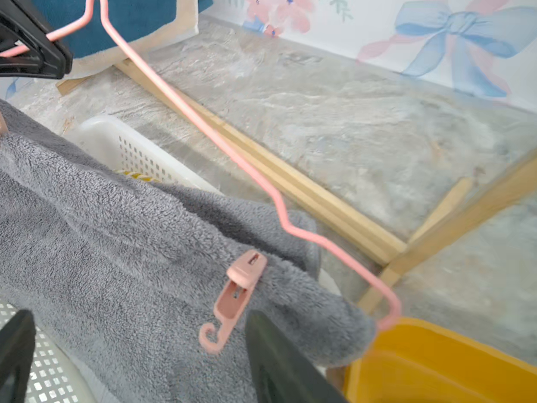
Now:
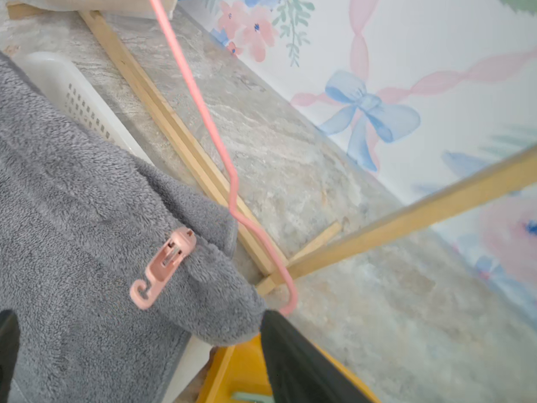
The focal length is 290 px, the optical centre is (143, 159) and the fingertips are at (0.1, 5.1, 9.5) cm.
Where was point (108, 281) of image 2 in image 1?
[197, 316]
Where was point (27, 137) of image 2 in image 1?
[86, 210]
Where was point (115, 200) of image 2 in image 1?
[174, 243]
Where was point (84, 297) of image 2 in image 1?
[178, 336]
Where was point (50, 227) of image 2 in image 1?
[131, 277]
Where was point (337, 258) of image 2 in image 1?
[473, 223]
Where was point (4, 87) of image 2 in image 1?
[58, 175]
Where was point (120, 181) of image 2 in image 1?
[172, 225]
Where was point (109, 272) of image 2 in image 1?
[195, 307]
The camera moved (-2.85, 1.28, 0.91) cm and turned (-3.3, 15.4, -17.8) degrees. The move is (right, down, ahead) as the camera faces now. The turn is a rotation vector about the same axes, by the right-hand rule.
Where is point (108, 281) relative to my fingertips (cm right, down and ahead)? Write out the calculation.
In image 1: (197, 316)
Lens distortion: small, but non-square pixels can throw off triangulation
Estimated depth ≈ 23.2 cm
Right of the camera ≈ -2.8 cm
Down from the camera ≈ 9.1 cm
Offset = (right, down, depth) - fingertips = (-2.8, 9.1, 23.2) - (0.1, 5.1, 9.5) = (-2.9, 4.0, 13.7) cm
If I closed now, would that point be between the fingertips? no
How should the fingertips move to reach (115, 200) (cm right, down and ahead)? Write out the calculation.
In image 1: (174, 243)
Lens distortion: small
Without the rotation = (174, 243) rotated by (3.3, -15.4, 17.8) degrees = (72, 220)
Parallax in x = 72 - 115 = -43 px
Pixels from centre = 72 - 143 = -71 px
Depth = (focal length · move right - pixels from centre · move ahead) / parallax = (290 · (-2.85) - (-71) · 0.91) / (-43) = (-826.5 - (-64.61)) / (-43) = -761.89 / (-43) = 17.7 cm
Right of the camera ≈ -1.7 cm
Down from the camera ≈ 2.3 cm
Offset = (right, down, depth) - fingertips = (-1.7, 2.3, 17.7) - (0.1, 5.1, 9.5) = (-1.8, -2.8, 8.2) cm
If I closed now, would that point be between the fingertips? no
